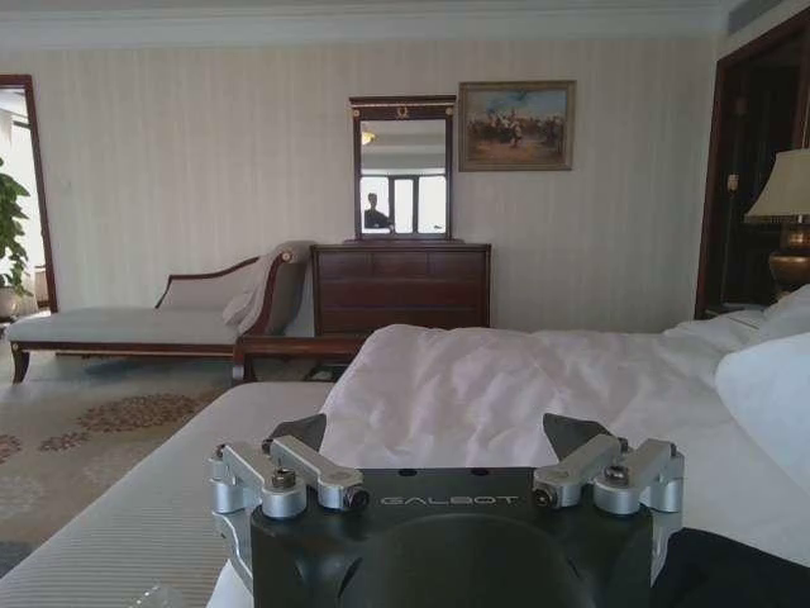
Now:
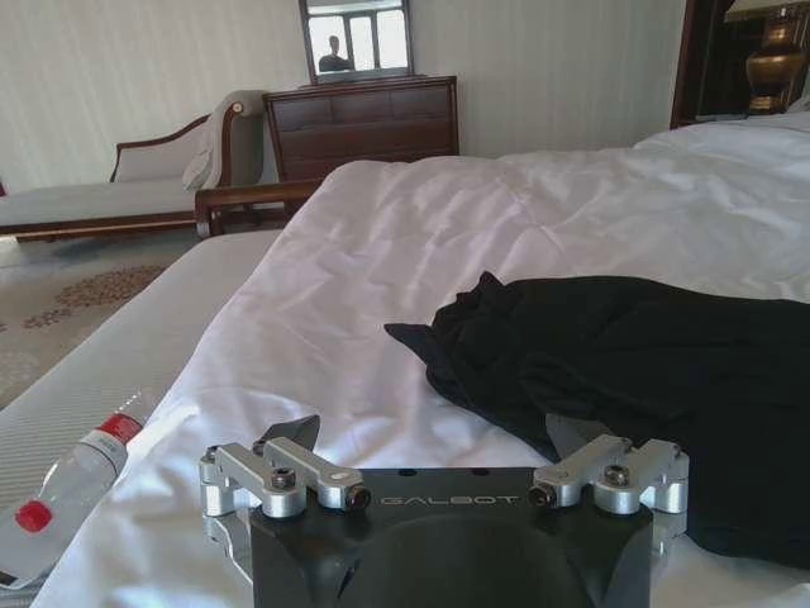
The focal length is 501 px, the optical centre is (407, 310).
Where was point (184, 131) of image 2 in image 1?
[232, 269]
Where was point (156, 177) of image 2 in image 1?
[198, 308]
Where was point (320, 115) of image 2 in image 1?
[361, 268]
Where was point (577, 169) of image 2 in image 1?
[615, 359]
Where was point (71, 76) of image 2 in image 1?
[143, 215]
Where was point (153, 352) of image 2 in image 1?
[171, 521]
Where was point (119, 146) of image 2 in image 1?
[171, 277]
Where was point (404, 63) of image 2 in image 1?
[442, 228]
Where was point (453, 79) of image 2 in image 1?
[488, 247]
